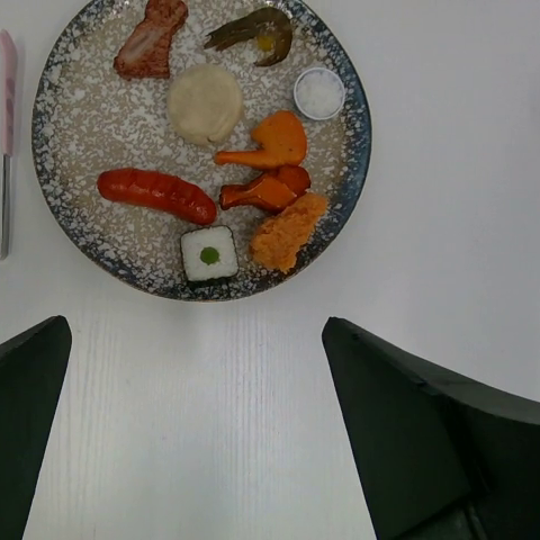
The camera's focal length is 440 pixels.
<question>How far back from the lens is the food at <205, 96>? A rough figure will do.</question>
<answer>approx. 33 cm</answer>
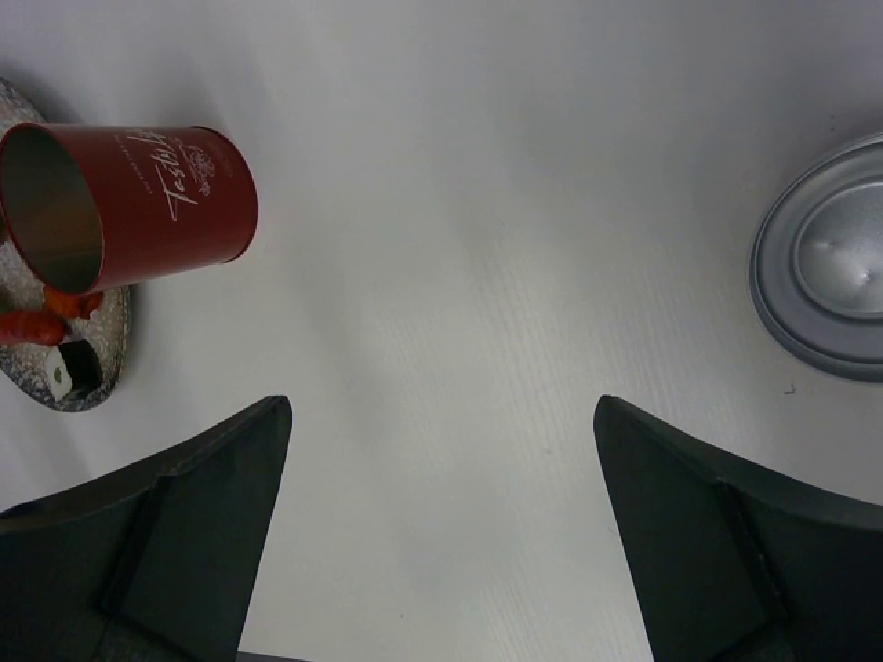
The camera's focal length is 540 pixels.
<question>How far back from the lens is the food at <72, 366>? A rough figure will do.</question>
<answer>approx. 43 cm</answer>
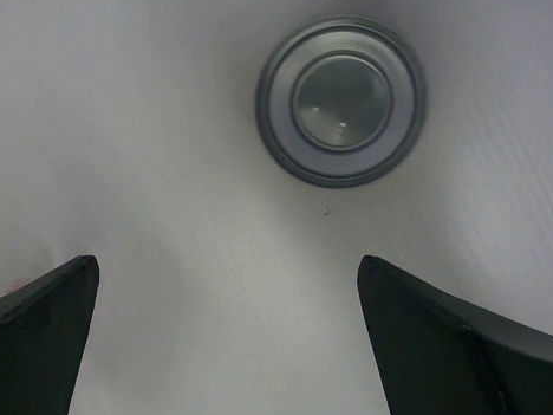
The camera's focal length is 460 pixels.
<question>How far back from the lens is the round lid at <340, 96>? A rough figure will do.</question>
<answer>approx. 26 cm</answer>
